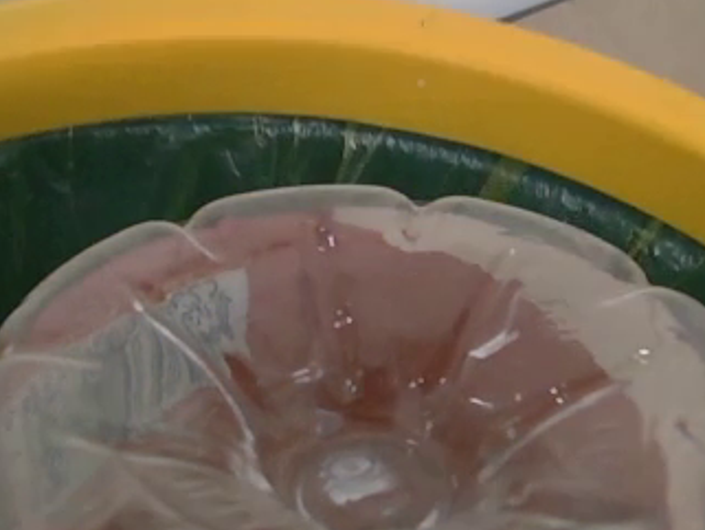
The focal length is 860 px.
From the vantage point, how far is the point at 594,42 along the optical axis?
23.81 inches

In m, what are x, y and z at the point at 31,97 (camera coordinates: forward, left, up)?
(0.132, 0.050, 0.026)

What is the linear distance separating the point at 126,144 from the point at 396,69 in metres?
0.047

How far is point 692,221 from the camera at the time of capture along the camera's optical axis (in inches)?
5.73

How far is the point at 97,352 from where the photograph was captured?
7.9 centimetres

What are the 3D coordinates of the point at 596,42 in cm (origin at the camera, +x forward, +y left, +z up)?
(60.5, -17.5, 15.9)

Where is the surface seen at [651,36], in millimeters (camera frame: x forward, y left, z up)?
(619, -219, 168)

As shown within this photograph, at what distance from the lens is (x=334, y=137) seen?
0.495ft

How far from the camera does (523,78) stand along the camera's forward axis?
14.0 centimetres

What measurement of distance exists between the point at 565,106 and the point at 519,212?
0.022 metres

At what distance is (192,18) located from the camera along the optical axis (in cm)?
13.5

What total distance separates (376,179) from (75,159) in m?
0.053

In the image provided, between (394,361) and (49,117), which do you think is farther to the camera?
(49,117)

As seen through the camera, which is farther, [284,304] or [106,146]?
[106,146]

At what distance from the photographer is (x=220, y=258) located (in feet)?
0.292

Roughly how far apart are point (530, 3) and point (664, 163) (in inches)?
20.23

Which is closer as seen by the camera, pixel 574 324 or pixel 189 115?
pixel 574 324

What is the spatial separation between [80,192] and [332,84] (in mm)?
48

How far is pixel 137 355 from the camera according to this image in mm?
80

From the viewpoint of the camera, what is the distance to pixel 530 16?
613 mm
